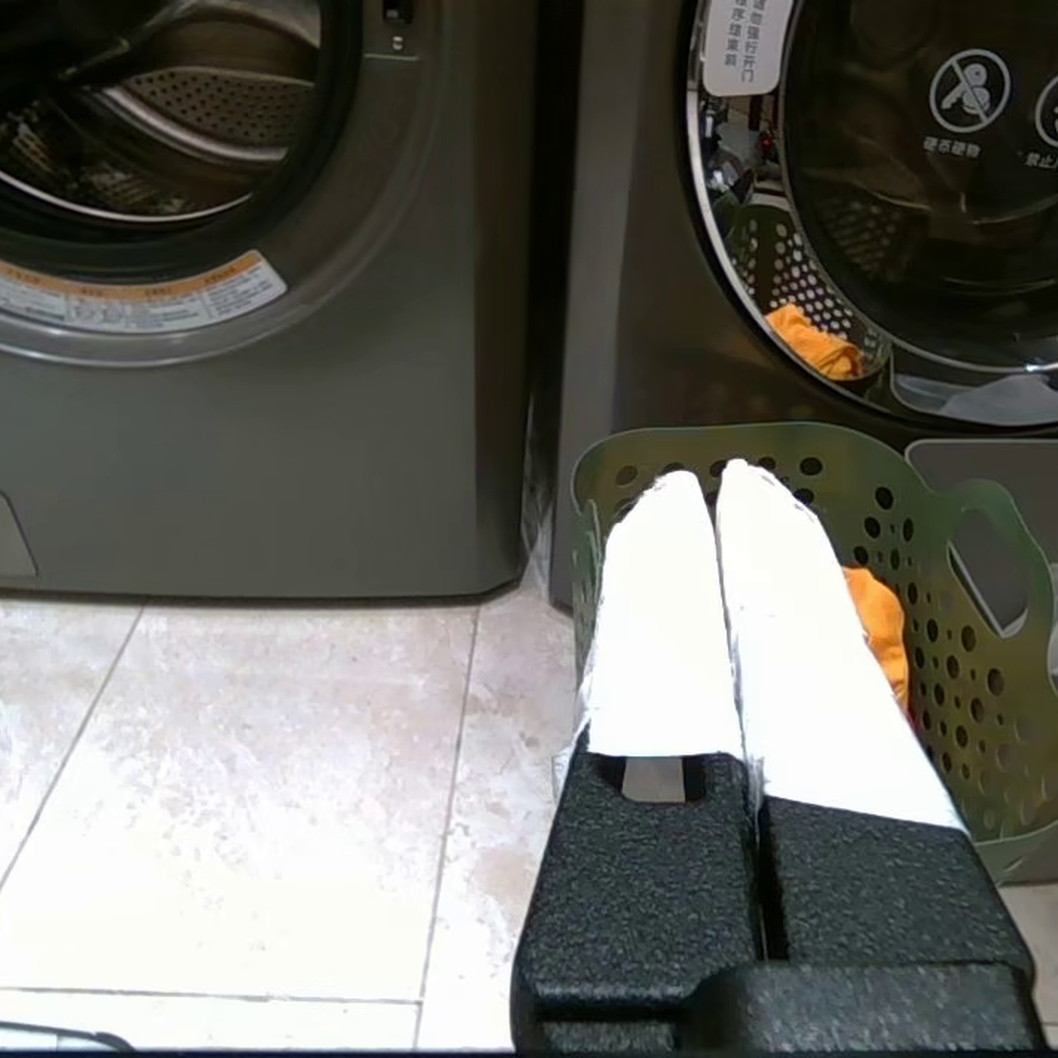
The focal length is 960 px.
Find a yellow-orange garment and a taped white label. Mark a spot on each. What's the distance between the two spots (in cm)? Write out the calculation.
Yellow-orange garment: pixel (829, 354), depth: about 79.1 cm
Taped white label: pixel (189, 302), depth: about 79.2 cm
Difference across the image: about 53.2 cm
Depth difference = 79.2 - 79.1 = 0.1 cm
Total distance = sqrt(difference across the image^2 + depth difference^2) = sqrt(53.2^2 + 0.1^2) = 53.2 cm
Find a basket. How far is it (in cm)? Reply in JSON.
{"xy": [988, 711], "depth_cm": 65.3}
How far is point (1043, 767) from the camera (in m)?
0.595
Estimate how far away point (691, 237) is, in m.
0.738
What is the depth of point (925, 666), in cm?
72.6
